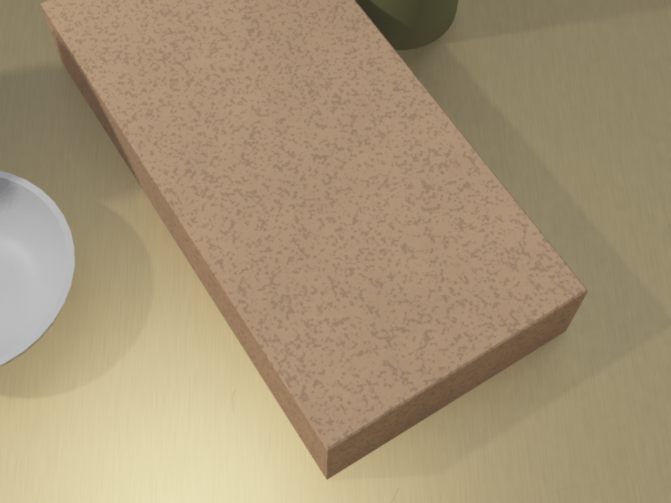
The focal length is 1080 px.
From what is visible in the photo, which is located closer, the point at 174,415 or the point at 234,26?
the point at 174,415

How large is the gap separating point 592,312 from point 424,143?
105 millimetres

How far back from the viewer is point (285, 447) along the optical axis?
0.441 meters

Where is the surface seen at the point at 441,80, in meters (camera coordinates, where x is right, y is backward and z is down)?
(0.051, -0.522, -0.083)

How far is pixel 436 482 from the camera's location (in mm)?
435

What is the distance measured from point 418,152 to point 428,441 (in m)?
0.120

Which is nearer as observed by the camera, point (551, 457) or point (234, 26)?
point (551, 457)

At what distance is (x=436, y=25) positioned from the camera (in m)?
0.521

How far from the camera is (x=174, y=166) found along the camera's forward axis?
44.8 cm

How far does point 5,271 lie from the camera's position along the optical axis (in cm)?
47.0

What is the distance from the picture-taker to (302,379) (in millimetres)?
407

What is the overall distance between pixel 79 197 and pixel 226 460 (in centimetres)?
14.2

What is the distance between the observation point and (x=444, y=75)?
524 millimetres

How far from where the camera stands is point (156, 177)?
1.461 ft

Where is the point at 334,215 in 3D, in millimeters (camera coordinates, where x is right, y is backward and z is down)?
(-1, -438, -15)

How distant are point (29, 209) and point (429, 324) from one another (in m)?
0.182

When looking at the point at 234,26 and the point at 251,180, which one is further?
the point at 234,26

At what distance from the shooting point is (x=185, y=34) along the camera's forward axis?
0.478 meters

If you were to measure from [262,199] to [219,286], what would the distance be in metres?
0.040

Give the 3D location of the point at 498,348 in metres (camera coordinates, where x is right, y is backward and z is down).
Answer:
(0.063, -0.419, 0.038)

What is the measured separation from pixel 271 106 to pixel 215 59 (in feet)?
0.113
